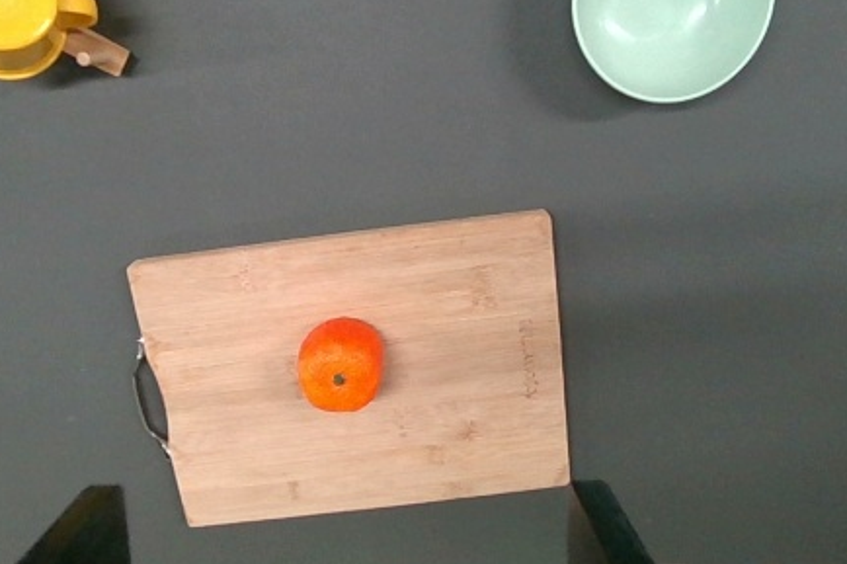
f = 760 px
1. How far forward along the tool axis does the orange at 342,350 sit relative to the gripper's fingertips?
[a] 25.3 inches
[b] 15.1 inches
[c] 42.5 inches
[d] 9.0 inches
[b] 15.1 inches
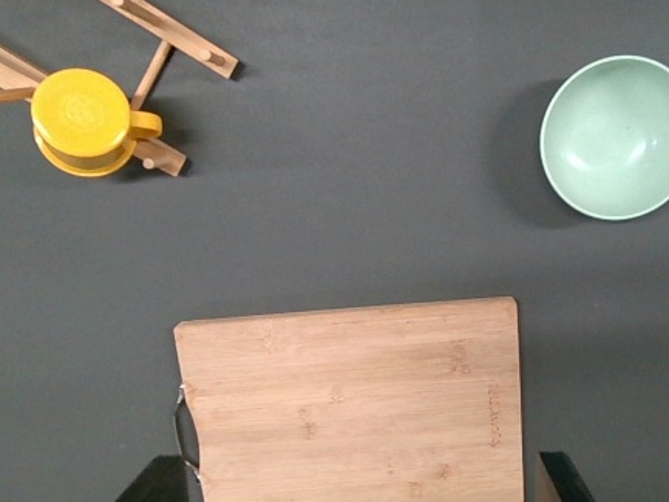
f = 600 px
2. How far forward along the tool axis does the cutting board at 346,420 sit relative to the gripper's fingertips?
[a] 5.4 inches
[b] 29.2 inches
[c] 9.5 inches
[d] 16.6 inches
[d] 16.6 inches
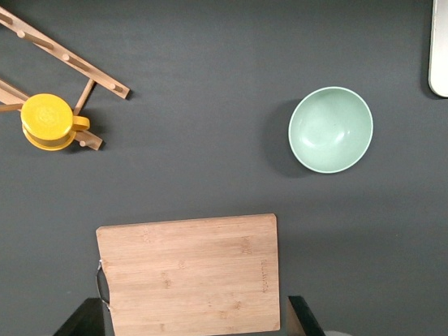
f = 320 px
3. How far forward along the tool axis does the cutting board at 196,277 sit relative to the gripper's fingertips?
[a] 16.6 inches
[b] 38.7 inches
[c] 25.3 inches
[a] 16.6 inches
